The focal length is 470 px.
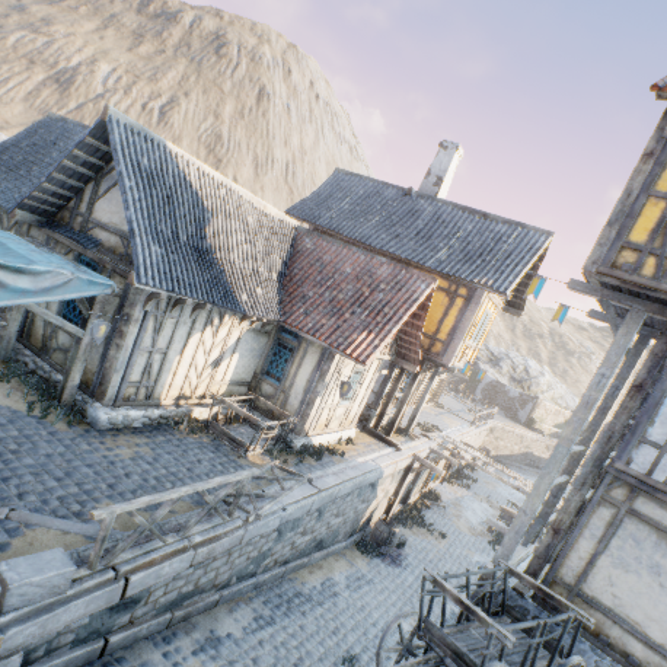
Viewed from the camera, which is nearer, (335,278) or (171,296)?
(171,296)

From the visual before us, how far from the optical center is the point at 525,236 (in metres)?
18.4

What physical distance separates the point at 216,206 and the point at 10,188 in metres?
5.99

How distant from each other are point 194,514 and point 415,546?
41.9 ft

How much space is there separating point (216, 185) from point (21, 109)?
220ft

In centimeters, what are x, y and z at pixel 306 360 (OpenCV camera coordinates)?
(-83, 86, 1398)

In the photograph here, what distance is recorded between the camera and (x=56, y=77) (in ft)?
227

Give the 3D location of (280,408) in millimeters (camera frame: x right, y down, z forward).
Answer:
(-1659, 2358, 14156)

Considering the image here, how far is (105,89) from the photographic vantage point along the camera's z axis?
2811 inches

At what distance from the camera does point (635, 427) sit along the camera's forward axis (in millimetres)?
8183

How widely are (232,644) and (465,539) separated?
1578 cm

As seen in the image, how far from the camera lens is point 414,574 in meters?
16.1

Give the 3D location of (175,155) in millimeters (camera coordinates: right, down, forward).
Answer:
(-3904, -4313, 11869)

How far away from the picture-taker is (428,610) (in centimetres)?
730

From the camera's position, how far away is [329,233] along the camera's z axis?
20.3 m

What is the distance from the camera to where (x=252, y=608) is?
9.51 metres

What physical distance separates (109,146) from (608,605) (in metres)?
13.8

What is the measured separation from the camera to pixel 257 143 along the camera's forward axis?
8043 centimetres

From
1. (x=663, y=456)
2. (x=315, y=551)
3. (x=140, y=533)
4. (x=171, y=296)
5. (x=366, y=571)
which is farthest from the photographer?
(x=366, y=571)

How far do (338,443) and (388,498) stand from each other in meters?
4.23

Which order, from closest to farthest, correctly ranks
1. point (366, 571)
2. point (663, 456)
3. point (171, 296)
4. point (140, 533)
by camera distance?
point (140, 533) → point (663, 456) → point (171, 296) → point (366, 571)

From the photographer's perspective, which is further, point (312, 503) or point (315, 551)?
point (315, 551)

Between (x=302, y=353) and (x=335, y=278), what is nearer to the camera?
(x=302, y=353)
